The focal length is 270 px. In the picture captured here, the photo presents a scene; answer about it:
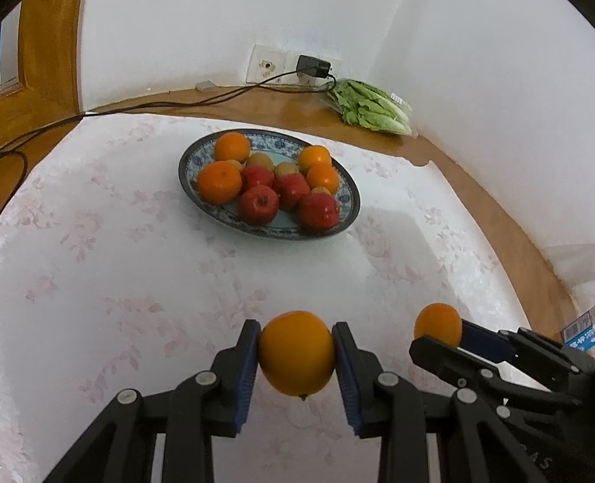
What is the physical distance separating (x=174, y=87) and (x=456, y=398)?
543 mm

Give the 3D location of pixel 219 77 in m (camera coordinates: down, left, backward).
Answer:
(-0.326, 0.151, -0.437)

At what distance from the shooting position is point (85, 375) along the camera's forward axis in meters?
0.10

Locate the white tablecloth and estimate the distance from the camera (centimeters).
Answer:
[110,267], 15.1 centimeters

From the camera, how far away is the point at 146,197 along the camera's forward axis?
203mm

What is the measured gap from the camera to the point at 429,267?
25.4 cm

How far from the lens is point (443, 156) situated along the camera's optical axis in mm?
593

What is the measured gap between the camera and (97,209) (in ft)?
0.58

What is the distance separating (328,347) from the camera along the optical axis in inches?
4.02

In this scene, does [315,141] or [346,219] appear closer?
[346,219]

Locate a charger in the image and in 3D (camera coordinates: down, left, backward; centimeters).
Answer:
(313, 66), at (-36.2, -3.3, -46.2)

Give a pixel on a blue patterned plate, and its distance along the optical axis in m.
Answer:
[348, 196], 0.266 m

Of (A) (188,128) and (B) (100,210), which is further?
(A) (188,128)

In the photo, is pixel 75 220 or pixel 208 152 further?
pixel 208 152

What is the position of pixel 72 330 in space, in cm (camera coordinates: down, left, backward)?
(5.2, 14.0, -11.4)

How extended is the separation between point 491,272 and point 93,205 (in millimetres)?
450

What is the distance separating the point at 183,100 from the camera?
37.2cm

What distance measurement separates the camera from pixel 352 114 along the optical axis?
483 mm

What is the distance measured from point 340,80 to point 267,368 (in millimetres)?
565

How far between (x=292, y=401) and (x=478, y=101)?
2.424 ft
